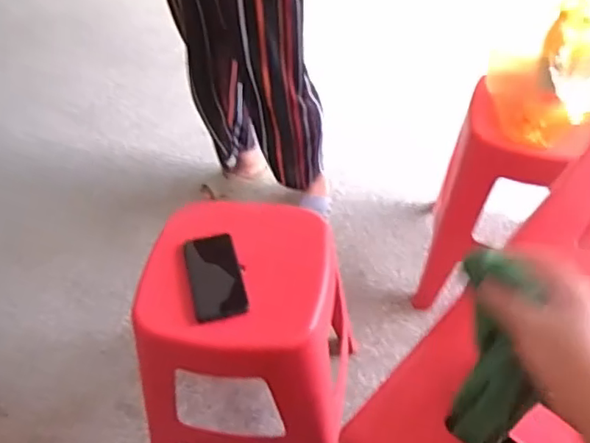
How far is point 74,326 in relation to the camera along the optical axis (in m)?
1.38

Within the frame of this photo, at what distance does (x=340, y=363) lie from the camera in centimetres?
105.0

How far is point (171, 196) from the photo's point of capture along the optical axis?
1786mm

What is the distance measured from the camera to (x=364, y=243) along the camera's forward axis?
153.3 cm

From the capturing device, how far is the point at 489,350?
0.46 meters

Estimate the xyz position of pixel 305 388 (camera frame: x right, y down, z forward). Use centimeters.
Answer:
(1.6, 25.2, 87.6)

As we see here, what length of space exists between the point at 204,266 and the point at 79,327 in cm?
64.5

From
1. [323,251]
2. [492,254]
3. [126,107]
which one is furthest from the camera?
[126,107]

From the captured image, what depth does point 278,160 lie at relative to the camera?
1449mm

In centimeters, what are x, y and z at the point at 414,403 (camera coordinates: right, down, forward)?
(11.6, 17.7, 56.4)

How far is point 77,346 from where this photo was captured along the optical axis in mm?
1339

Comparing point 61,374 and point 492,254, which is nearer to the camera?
point 492,254

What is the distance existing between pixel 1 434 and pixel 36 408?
0.08m

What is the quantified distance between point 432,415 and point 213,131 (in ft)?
3.44

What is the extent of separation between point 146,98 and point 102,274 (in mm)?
686

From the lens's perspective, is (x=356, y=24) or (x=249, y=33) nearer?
(x=249, y=33)

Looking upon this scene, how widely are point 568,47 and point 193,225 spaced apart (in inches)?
26.88

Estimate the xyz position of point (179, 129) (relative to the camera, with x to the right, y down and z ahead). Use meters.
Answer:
(-0.384, -0.308, 1.936)

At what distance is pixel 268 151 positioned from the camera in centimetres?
142.6

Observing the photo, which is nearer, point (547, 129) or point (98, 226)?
point (547, 129)

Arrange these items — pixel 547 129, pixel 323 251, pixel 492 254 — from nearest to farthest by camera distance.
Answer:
pixel 492 254 → pixel 323 251 → pixel 547 129

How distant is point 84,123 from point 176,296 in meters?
1.31

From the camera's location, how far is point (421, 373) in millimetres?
573
